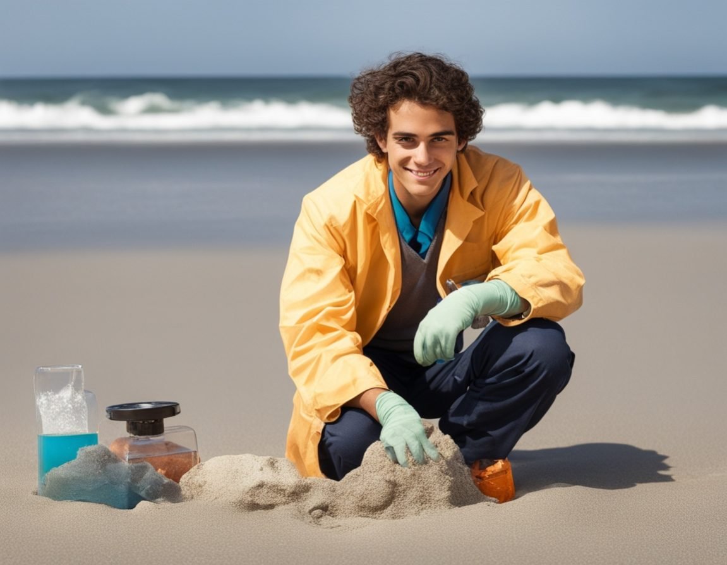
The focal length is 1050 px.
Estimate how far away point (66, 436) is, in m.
2.693
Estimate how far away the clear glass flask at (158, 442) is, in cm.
261.3
